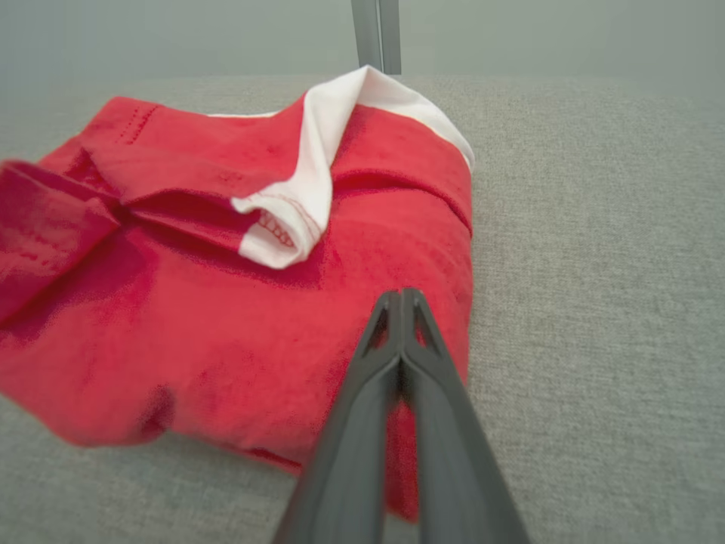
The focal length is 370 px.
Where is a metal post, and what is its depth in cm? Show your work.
Pixel: (375, 34)
Edge pixels: (356, 38), (400, 36)
Size in the image = √((400 − 356)² + (38 − 36)²) = 44 px
Physical size ≈ 7.2 cm
Distance from the camera = focal length × physical size ÷ size in the image = 370 × 7.2 ÷ 44 = 60.5 cm
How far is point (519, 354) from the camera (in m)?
0.128
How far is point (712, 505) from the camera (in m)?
0.096
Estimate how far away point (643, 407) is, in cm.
11.4
